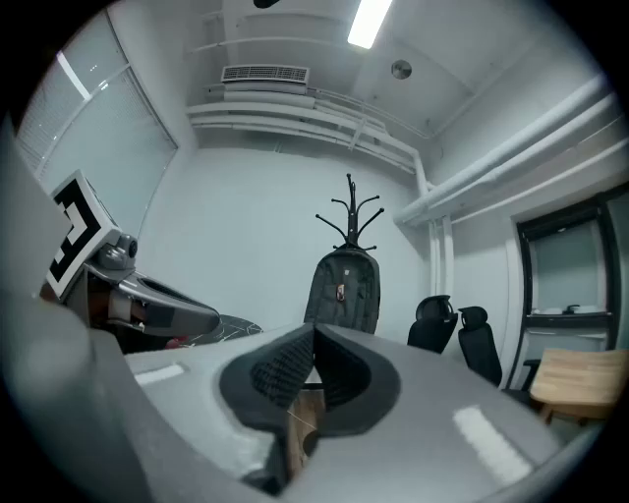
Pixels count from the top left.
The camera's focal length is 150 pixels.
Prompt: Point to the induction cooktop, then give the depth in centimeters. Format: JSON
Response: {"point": null, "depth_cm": null}

Prompt: Give the pixel coordinates of the backpack. Format: JSON
Response: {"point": [343, 292]}

Prompt: What's the distance from my viewpoint to the spot at (379, 220), in centimeters? Format: JSON
Response: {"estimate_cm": 171.6}

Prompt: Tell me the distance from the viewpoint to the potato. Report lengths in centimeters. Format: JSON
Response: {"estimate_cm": null}

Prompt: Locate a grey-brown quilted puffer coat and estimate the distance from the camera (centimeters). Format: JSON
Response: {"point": null, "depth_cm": null}

